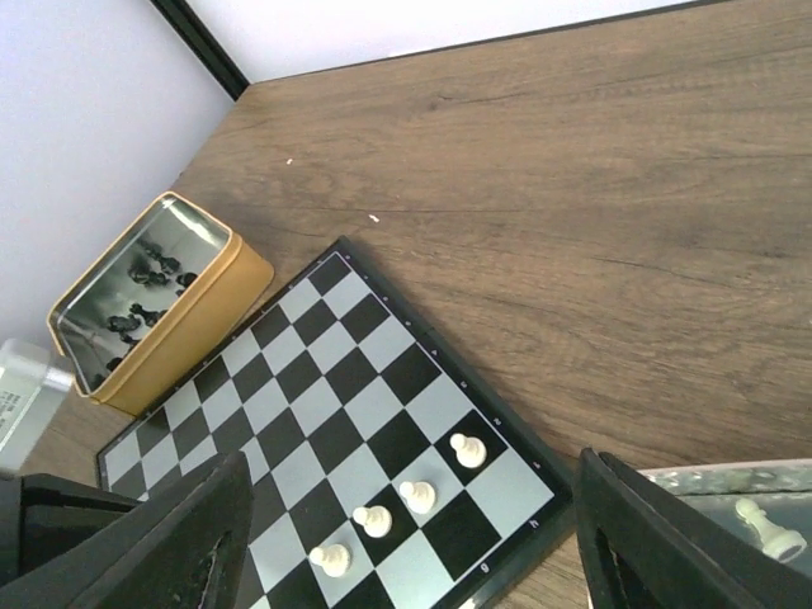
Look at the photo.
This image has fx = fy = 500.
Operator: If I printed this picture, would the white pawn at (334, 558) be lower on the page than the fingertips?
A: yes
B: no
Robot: A: yes
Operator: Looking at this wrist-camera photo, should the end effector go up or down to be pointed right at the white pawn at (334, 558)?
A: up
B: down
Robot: B: down
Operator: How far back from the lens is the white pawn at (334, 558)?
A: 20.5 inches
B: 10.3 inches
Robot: B: 10.3 inches
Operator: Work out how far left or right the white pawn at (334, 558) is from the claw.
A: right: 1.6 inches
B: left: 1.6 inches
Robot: B: left: 1.6 inches
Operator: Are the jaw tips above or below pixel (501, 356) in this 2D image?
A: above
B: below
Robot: B: below
